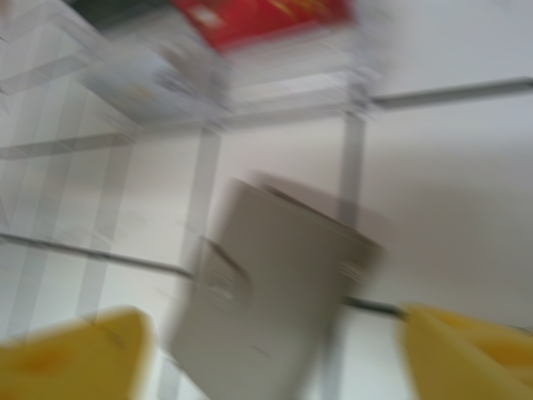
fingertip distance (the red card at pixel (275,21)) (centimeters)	14
